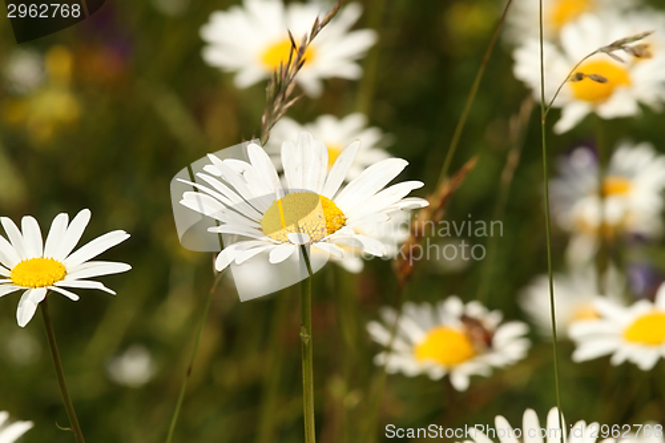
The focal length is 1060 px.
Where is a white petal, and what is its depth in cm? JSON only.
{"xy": [370, 181], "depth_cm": 22.0}
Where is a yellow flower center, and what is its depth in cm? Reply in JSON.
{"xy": [302, 217], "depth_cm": 21.2}
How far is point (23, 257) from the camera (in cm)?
21.8
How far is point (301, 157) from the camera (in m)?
0.23
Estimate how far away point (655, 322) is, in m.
0.29
